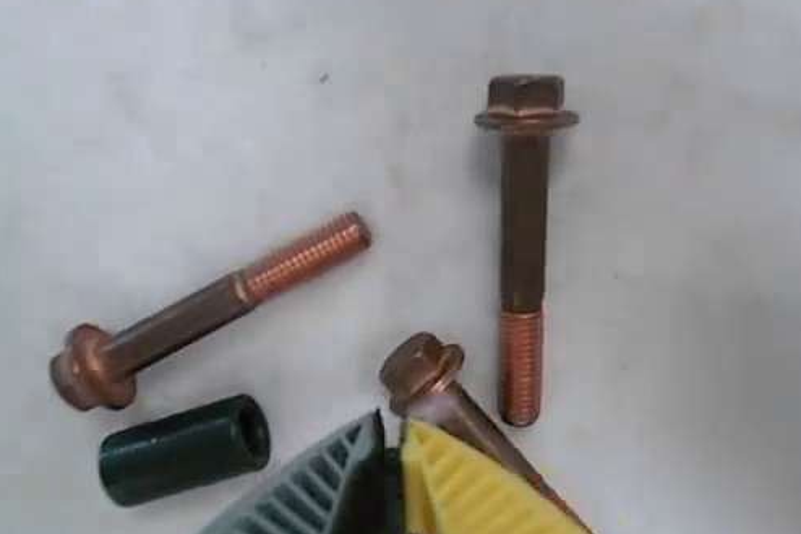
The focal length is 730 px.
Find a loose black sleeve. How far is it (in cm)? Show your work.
Pixel: (185, 450)
Edges: (101, 476), (268, 426)
Apparent size = √((268 − 101)² + (476 − 426)²) = 174 px
Actual size ≈ 4.1 cm
Distance = focal length × actual size / apparent size = 730 × 4.1 / 174 = 17.2 cm
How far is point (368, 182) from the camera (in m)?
0.167
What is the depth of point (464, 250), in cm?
16.8
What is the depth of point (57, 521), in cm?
19.5
